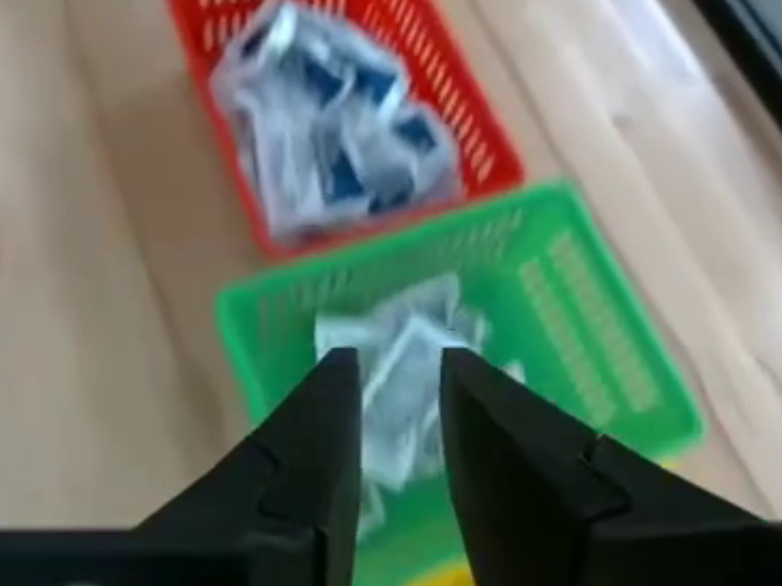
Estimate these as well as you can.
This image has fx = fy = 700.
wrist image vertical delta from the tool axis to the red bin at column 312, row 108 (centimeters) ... up by 1.6
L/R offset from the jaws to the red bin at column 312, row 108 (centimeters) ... left by 2.6
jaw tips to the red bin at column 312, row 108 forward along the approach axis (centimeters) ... 20.1
